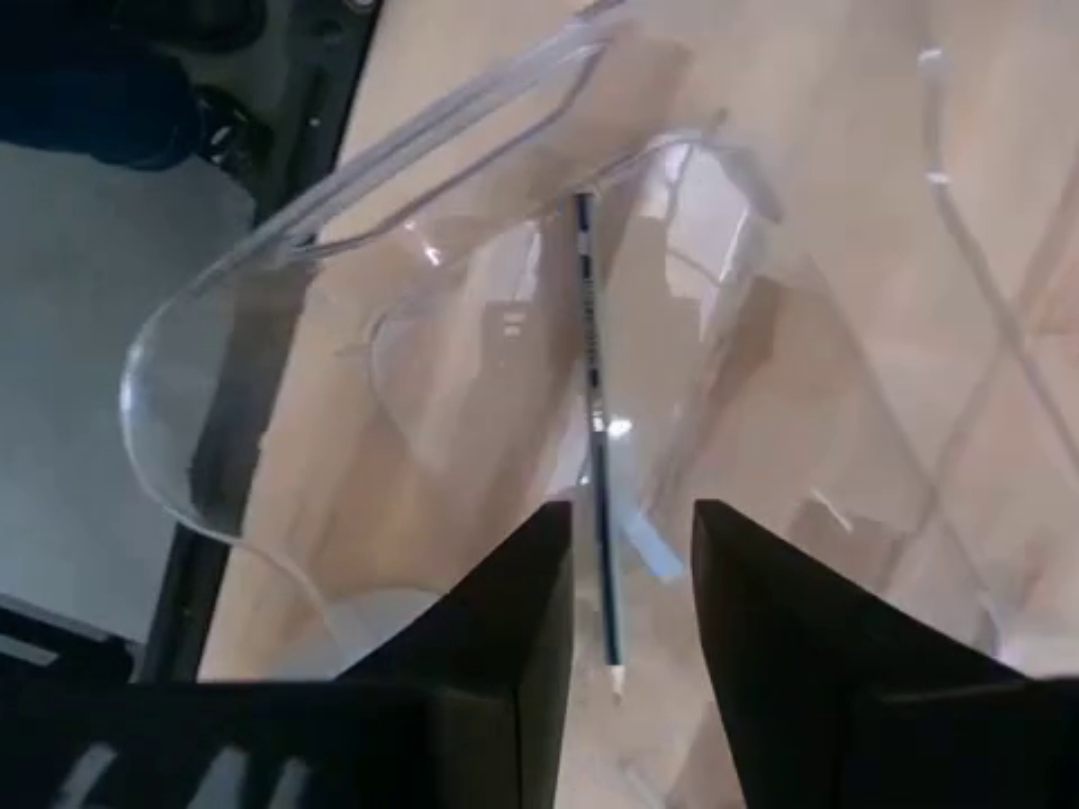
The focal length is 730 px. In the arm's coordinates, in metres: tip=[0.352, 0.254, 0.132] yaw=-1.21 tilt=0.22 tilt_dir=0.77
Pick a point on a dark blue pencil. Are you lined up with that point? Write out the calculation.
Dark blue pencil: pixel (596, 428)
Going straight down, the gripper lands at: (640, 396)
Error right in the image ~ -0.014 m
Error up in the image ~ -0.012 m
Image right, in the arm's axes = (cos(yaw), sin(yaw)) = (cos(-1.21), sin(-1.21)) = (0.353, -0.936)
Image up, in the arm's axes = (-sin(yaw), cos(yaw)) = (0.936, 0.353)
Move = error right * image right + error up * image up = -0.014 * (0.353, -0.936) + (-0.012) * (0.936, 0.353) = (-0.016, 0.009) m
New position = tip + move = (0.352, 0.254) + (-0.016, 0.009) = (0.336, 0.263) m
Length of the move = sqrt((-0.016)**2 + 0.009**2) = 0.018 m
Lined up (within 0.02 m)? 0.018 < 0.02, so yes
